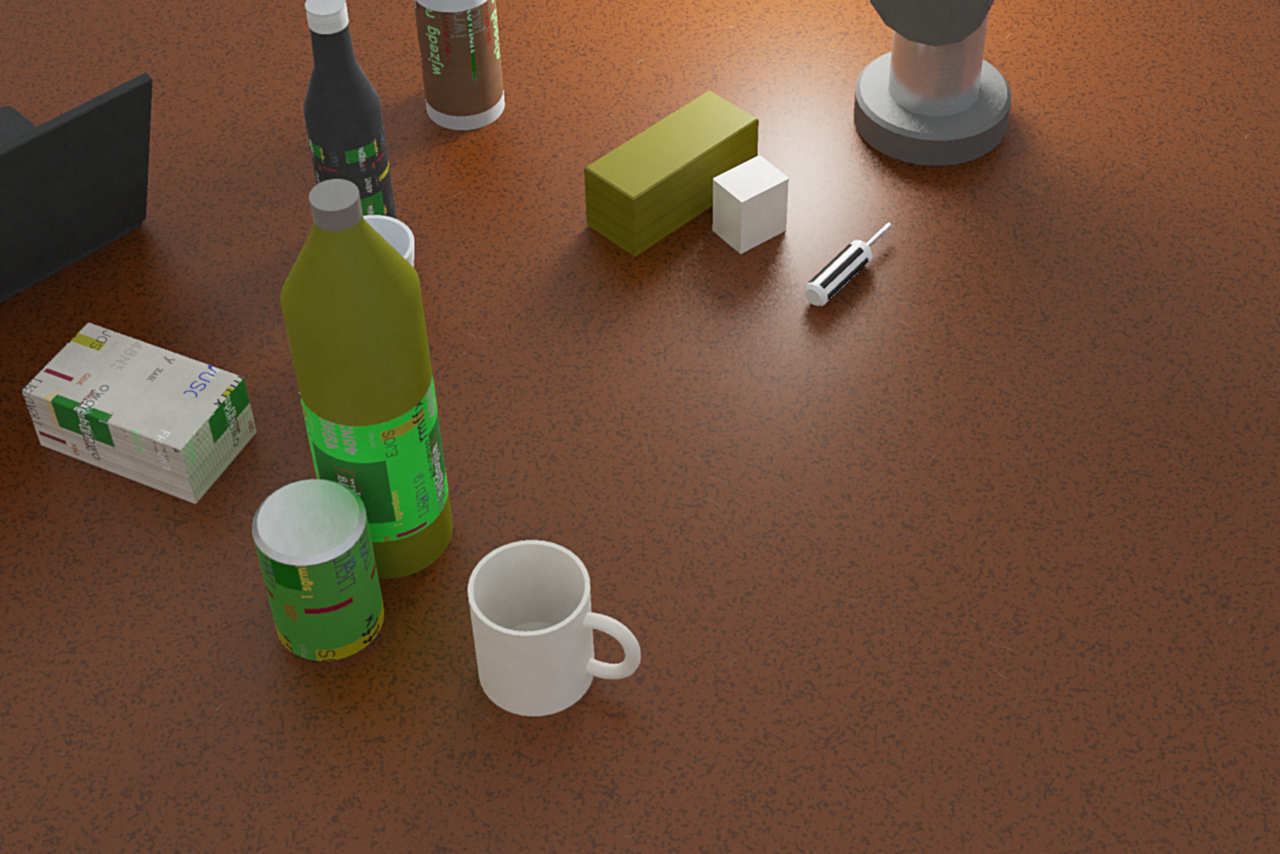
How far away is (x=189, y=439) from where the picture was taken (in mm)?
1377

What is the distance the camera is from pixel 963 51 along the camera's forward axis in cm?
161.2

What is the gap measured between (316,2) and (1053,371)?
0.625 metres

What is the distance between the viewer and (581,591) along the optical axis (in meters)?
1.271

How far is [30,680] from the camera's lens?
1306mm

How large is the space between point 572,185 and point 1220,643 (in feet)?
2.194

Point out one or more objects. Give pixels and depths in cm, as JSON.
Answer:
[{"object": "screwdriver", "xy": [840, 270], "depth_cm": 154.3}]

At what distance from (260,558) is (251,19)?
75.7cm

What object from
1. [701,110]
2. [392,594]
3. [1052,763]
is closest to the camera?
[1052,763]

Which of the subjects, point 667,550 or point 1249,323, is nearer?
point 667,550

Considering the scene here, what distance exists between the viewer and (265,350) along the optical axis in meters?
1.523

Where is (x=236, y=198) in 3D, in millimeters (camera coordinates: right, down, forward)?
(-344, -195, 1653)

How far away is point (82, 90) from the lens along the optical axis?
1.763m

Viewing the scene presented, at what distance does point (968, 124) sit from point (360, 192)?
51.7 centimetres

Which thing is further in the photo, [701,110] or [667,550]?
[701,110]

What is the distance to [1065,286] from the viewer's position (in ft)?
5.108

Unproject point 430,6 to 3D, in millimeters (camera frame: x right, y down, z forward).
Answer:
(-175, -352, 1624)

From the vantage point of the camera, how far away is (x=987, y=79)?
169.1cm
